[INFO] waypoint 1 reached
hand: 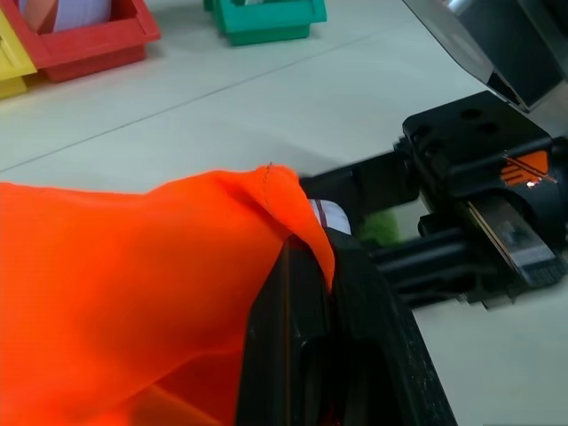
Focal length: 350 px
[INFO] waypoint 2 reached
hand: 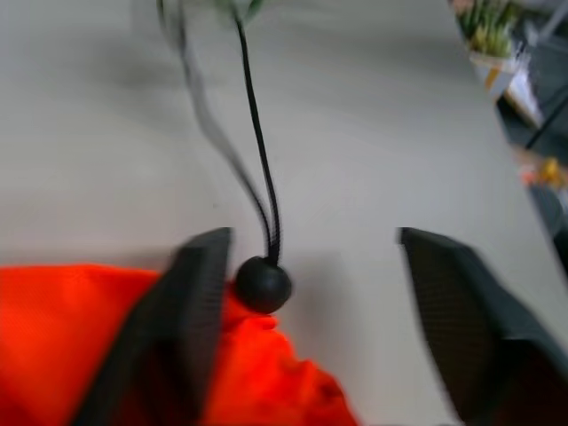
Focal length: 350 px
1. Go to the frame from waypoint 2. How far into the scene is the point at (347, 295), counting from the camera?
The depth is 12.6 cm.
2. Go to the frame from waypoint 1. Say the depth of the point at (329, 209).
Close to 9.9 cm.
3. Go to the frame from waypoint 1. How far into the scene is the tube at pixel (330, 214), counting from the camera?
Somewhere near 9.8 cm.
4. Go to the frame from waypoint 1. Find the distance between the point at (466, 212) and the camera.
Approximately 10.3 cm.
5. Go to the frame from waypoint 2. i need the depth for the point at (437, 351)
About 8.0 cm from the camera.
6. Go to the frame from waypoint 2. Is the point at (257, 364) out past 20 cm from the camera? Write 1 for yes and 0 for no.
0
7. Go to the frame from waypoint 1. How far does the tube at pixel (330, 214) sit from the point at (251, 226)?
That's roughly 2.3 cm.
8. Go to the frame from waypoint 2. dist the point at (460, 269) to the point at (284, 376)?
It's about 5.6 cm.
